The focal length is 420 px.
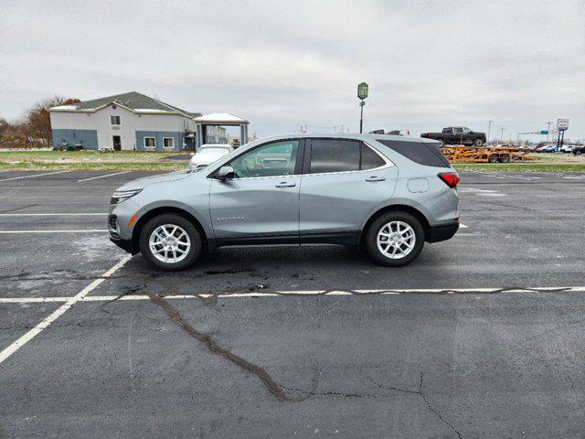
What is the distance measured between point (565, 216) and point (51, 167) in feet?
87.0

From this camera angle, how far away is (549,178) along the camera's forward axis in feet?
65.3

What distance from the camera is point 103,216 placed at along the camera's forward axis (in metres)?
9.59

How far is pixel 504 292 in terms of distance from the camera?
4789mm

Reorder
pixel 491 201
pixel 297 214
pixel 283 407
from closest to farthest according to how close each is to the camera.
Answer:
1. pixel 283 407
2. pixel 297 214
3. pixel 491 201

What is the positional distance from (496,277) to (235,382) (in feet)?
12.6

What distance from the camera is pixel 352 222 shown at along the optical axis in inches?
217

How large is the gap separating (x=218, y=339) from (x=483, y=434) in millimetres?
2134

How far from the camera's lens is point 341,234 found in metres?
5.53

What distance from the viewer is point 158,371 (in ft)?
10.3

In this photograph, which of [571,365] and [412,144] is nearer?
[571,365]

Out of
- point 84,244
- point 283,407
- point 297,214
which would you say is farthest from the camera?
point 84,244

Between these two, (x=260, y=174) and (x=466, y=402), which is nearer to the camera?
(x=466, y=402)

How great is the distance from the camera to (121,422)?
2.59 m

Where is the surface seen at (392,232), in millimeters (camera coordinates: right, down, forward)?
(1352, 179, 5625)

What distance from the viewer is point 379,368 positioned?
3199mm

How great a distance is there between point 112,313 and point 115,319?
0.58 ft

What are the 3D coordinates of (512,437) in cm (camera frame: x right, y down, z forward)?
(130, 129, 246)

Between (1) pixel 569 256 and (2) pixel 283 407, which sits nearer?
(2) pixel 283 407

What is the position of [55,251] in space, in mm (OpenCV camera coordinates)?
(-3685, 504, 6469)

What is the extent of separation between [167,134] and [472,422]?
206 feet

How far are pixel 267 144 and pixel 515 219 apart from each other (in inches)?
258

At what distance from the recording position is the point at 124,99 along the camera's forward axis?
64312 mm
